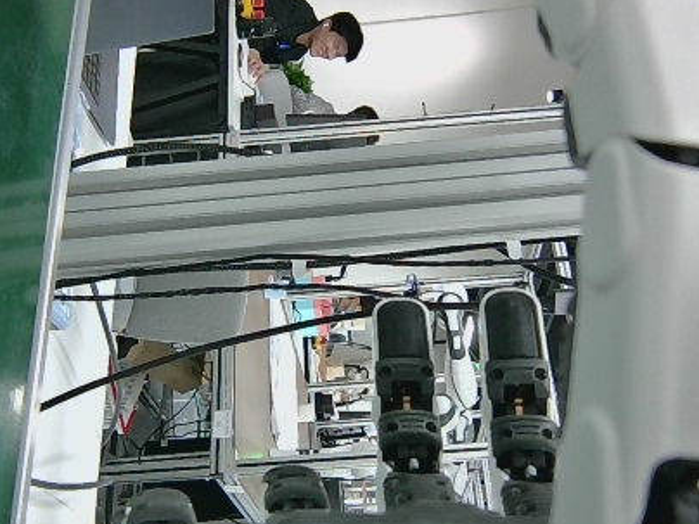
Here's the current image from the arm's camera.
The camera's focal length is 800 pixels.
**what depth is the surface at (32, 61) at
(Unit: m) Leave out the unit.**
0.313

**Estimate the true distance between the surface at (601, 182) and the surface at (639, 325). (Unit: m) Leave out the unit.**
0.017

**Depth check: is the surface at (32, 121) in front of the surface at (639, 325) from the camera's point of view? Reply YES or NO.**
NO.

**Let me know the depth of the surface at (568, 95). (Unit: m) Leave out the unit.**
0.094

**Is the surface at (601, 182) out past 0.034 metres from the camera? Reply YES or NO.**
YES.

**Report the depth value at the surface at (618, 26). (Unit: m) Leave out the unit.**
0.089

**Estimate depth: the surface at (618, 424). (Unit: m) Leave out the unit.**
0.074

